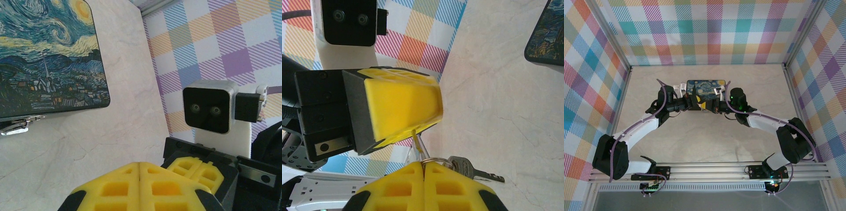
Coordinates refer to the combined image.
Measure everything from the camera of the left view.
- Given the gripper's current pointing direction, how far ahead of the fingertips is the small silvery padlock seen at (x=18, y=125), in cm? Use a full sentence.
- Moving straight along its axis, the tool tip reaches the level of the small silvery padlock seen at (x=18, y=125) after 9 cm.
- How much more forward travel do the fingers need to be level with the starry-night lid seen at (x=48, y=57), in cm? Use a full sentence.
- In the gripper's forward direction, the gap from the tips to the starry-night lid seen at (x=48, y=57) measures 14 cm.
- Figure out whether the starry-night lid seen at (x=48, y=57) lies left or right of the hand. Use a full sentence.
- The starry-night lid seen at (x=48, y=57) is positioned to the gripper's left.
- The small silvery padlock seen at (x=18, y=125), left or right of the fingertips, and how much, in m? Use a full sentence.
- The lateral move that lines the hand up with the small silvery padlock seen at (x=18, y=125) is 0.13 m to the left.
